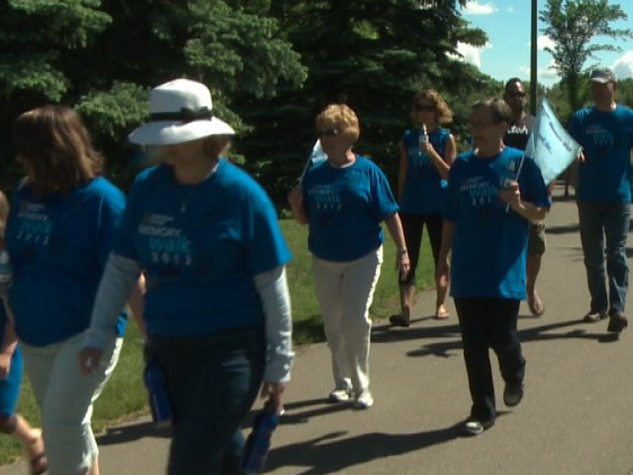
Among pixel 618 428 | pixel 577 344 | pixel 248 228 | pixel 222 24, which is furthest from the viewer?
pixel 222 24

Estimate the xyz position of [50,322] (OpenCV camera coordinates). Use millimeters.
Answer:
(-1028, 332, 4600)

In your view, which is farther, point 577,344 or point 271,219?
point 577,344

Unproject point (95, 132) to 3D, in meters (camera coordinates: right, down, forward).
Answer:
(-2.35, -1.12, 12.72)

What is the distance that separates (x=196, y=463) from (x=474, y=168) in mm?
3159

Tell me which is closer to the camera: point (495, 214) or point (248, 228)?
point (248, 228)

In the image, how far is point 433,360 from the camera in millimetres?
8486

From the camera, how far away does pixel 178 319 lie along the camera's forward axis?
407 centimetres

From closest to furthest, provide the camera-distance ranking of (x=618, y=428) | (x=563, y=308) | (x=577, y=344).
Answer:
(x=618, y=428)
(x=577, y=344)
(x=563, y=308)

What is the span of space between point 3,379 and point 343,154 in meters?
2.62

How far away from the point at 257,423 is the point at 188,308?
0.52 meters

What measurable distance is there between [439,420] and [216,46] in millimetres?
7502

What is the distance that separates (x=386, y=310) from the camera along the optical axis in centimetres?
1080

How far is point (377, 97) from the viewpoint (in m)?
22.5

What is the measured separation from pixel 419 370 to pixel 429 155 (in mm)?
1929

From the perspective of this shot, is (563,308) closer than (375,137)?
Yes

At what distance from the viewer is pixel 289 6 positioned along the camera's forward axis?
22963 millimetres

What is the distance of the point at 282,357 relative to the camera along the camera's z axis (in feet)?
13.4

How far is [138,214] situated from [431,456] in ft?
8.55

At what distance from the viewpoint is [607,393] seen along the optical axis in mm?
7287

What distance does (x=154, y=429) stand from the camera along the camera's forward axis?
6.88m

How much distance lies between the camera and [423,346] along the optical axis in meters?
8.96

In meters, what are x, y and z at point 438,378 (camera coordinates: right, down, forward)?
(0.84, 0.98, 7.92)
